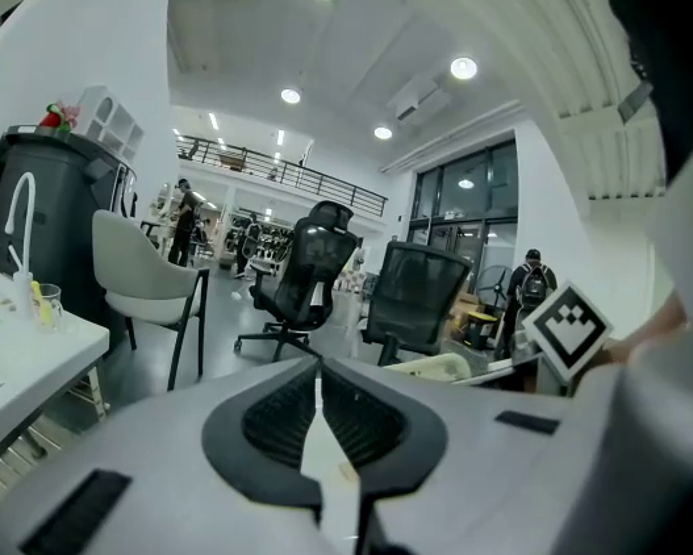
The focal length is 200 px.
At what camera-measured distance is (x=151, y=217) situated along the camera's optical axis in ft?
7.845

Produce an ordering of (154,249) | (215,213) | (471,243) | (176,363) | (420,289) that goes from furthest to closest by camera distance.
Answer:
(215,213), (471,243), (420,289), (176,363), (154,249)

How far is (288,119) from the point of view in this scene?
4.981 metres

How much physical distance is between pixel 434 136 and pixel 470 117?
1267mm

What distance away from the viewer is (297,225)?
3.540ft

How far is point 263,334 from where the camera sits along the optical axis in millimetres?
1406

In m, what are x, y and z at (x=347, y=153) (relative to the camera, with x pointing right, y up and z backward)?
(0.145, 4.332, -6.178)

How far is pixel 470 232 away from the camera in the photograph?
4.405 meters

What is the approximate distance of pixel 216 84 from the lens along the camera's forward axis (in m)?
3.380

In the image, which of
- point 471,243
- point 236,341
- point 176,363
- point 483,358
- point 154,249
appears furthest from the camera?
point 471,243

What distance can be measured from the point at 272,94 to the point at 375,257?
6.266 m

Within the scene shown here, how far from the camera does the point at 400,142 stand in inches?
232.21

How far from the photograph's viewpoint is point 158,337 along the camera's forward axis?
0.996 meters

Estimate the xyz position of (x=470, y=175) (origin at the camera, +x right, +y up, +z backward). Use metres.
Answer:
(3.350, 2.594, -4.523)

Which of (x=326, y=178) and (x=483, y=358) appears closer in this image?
(x=483, y=358)

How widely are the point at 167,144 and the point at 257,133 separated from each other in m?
3.896

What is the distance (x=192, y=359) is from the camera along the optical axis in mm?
971

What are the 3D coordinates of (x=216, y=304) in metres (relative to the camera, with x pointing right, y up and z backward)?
(-1.487, -0.341, -1.990)

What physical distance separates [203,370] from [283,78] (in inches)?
260.79

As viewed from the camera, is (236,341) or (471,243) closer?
(236,341)

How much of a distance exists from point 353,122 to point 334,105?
2.773 feet

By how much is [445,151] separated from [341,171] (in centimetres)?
333.3
